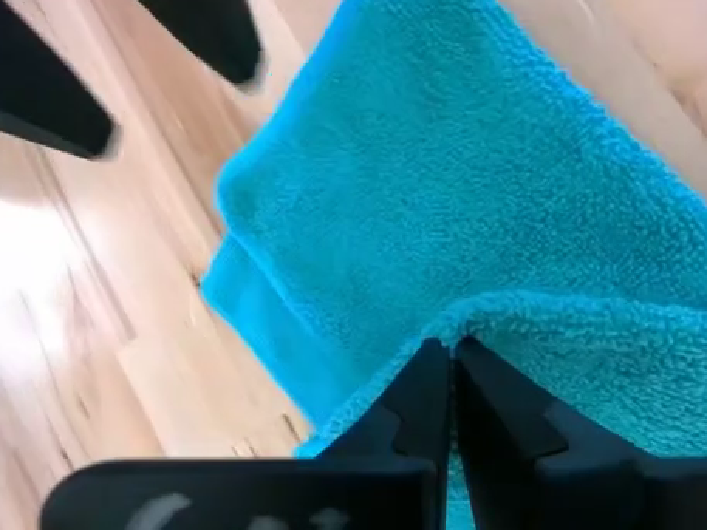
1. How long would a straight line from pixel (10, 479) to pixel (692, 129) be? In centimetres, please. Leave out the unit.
40.4
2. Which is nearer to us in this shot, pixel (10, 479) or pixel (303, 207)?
pixel (303, 207)
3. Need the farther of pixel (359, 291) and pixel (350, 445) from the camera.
pixel (359, 291)
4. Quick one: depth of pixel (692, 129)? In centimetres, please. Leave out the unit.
12.8
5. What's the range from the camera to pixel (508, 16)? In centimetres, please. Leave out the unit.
14.2
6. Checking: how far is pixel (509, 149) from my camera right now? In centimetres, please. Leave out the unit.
14.9
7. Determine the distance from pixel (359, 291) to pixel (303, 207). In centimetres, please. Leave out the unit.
3.7
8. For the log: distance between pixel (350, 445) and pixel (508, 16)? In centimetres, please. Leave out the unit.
13.2
